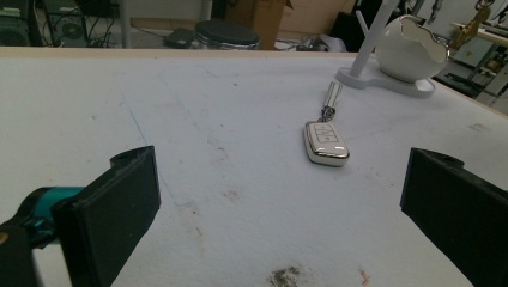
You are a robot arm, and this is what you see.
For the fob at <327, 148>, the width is 4.0 cm.
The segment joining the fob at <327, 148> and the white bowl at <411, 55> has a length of 33.7 cm.
